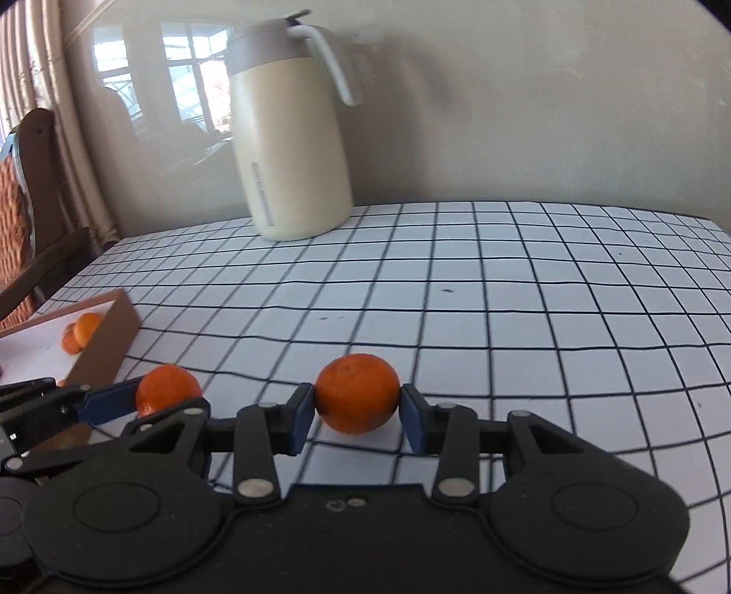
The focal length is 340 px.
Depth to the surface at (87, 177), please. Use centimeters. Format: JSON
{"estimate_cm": 55.5}
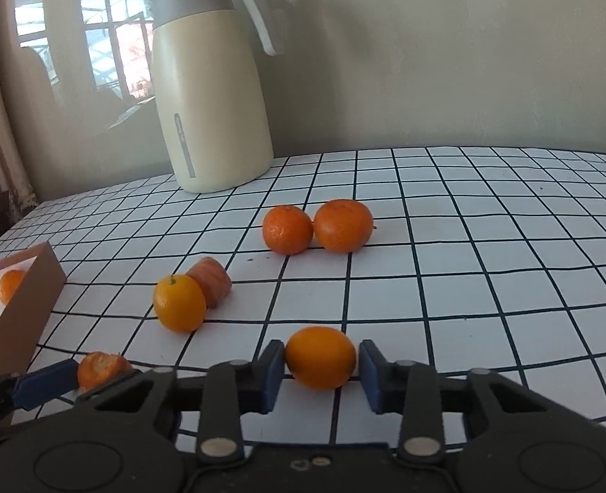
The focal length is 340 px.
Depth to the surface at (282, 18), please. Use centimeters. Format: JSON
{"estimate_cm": 41.2}
